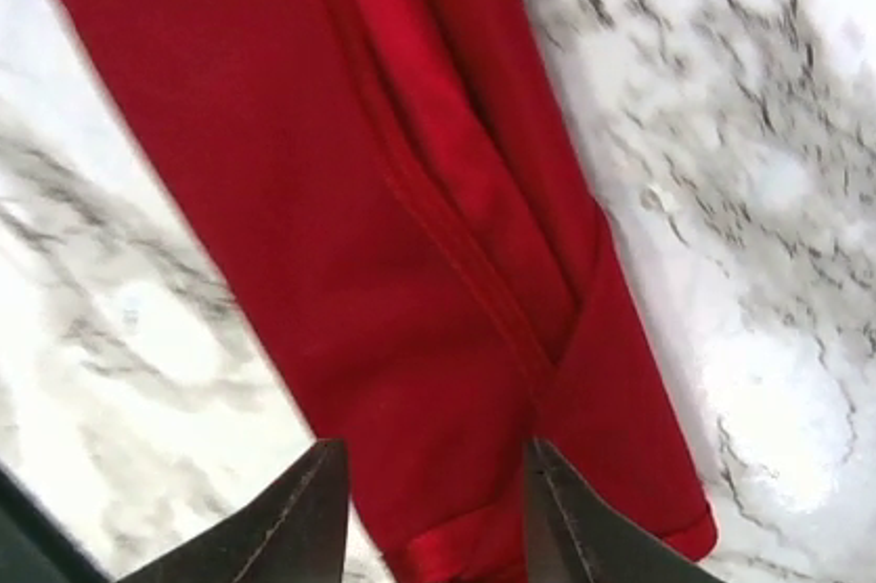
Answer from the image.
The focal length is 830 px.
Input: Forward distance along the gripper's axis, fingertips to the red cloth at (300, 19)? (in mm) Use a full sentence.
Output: In the gripper's forward direction, the gap from the tips to the red cloth measures 66mm.
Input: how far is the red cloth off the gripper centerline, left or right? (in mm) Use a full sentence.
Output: The lateral move that lines the hand up with the red cloth is 25mm left.
